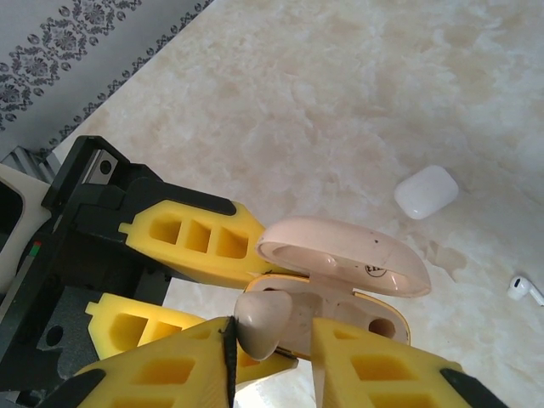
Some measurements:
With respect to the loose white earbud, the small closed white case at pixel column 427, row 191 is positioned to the left in the frame.
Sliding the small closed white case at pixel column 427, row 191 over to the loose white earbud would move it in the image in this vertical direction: down.
